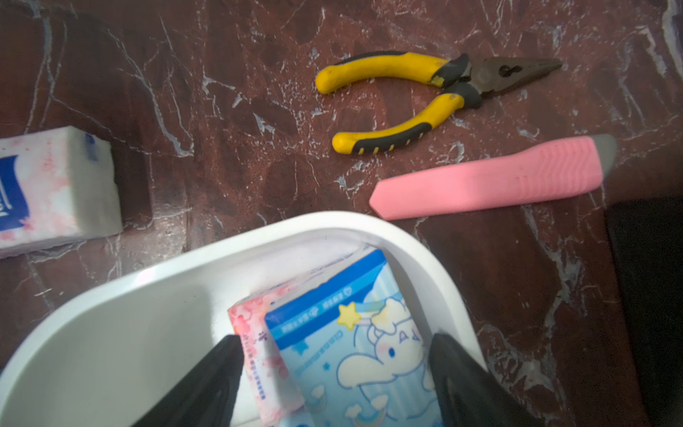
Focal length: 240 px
Operator: What's the depth of the light blue cartoon pack in this frame?
Robot: 9.0 centimetres
Operator: In this image, is the long pink bar narrower than 6 centimetres?
Robot: yes
Operator: what length is the long pink bar
Robot: 14.0 centimetres
Operator: What's the distance to the long pink bar from the camera position?
Robot: 14.5 centimetres
